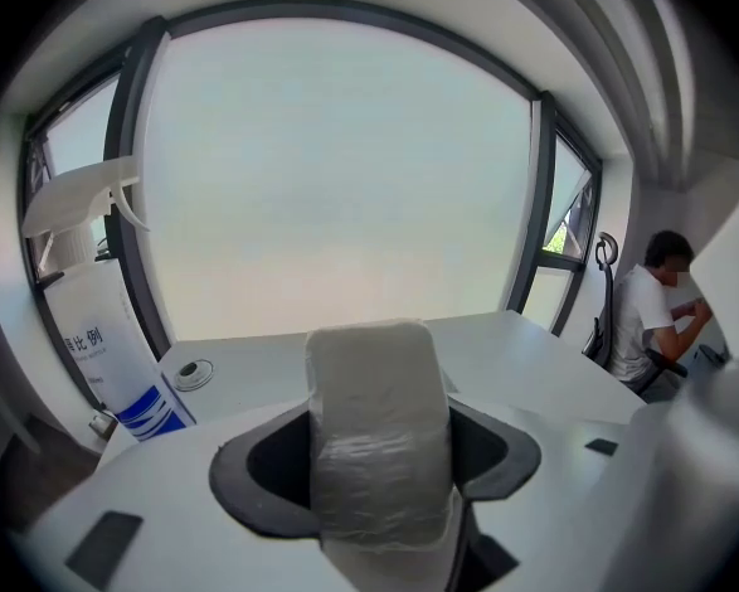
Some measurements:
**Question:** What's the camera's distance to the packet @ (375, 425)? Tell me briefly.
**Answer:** Roughly 2.8 inches.

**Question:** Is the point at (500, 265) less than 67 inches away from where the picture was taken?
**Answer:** yes

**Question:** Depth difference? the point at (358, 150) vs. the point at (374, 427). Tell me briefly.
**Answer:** The point at (358, 150) is farther by 17.8 inches.

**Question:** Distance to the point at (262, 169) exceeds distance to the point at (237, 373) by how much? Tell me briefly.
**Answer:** 10.0 inches more distance.

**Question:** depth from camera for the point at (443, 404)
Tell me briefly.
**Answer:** About 3.0 inches.

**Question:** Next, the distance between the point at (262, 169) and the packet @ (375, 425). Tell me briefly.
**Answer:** Looks like 26.9 inches.

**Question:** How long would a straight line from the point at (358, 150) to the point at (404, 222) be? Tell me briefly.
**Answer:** 11.3 inches or so.

